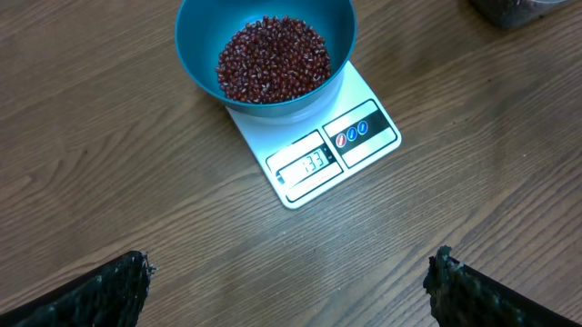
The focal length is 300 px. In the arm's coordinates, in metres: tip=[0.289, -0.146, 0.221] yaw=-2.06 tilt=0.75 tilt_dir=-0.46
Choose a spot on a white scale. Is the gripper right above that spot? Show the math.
White scale: pixel (314, 145)
Going straight down, the gripper lands at: (296, 258)
Gap right in the picture ≈ 0.018 m
Gap up in the picture ≈ 0.119 m
Picture right, in the arm's axes = (cos(yaw), sin(yaw)) = (cos(-2.06), sin(-2.06)) = (-0.470, -0.883)
Picture up, in the arm's axes = (-sin(yaw), cos(yaw)) = (0.883, -0.470)
Move = gap right × picture right + gap up × picture up = 0.018 × (-0.470, -0.883) + 0.119 × (0.883, -0.470) = (0.097, -0.072) m
Goal = tip + move = (0.289, -0.146) + (0.097, -0.072) = (0.386, -0.218) m
Length of the move = √(0.097² + (-0.072)²) = 0.121 m
Lined up (within 0.02 m)? 0.121 ≥ 0.02, so no
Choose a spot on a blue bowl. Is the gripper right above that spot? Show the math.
Blue bowl: pixel (211, 21)
Going straight down, the gripper lands at: (296, 258)
Gap right in the picture ≈ -0.091 m
Gap up in the picture ≈ 0.239 m
Picture right, in the arm's axes = (cos(yaw), sin(yaw)) = (cos(-2.06), sin(-2.06)) = (-0.470, -0.883)
Picture up, in the arm's axes = (-sin(yaw), cos(yaw)) = (0.883, -0.470)
Move = gap right × picture right + gap up × picture up = -0.091 × (-0.470, -0.883) + 0.239 × (0.883, -0.470) = (0.254, -0.032) m
Goal = tip + move = (0.289, -0.146) + (0.254, -0.032) = (0.543, -0.178) m
Length of the move = √(0.254² + (-0.032)²) = 0.256 m
Lined up (within 0.02 m)? 0.256 ≥ 0.02, so no
